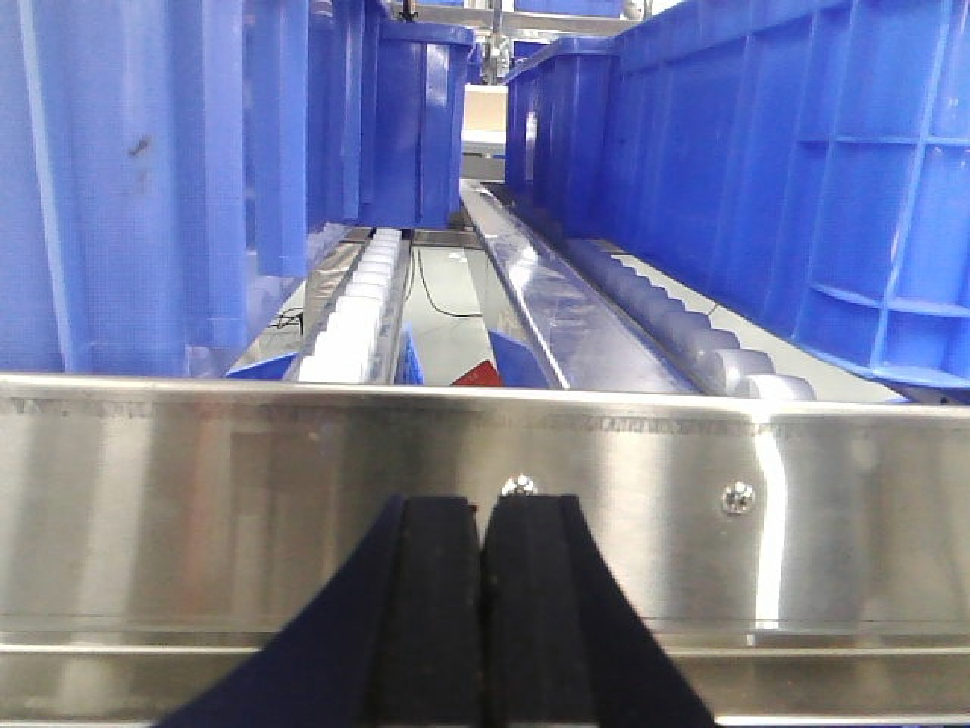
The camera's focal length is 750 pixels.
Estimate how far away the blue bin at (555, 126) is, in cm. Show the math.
Physical size ≈ 15.6 cm
Endpoints: (549, 212), (563, 40)
Apparent size = sqrt((563 - 549)^2 + (212 - 40)^2) = 173 px
Distance from the camera = focal length * physical size / apparent size = 750 * 15.6 / 173 = 67.6 cm
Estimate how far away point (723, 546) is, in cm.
21.1
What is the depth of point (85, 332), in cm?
21.7
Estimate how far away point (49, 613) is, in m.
0.20
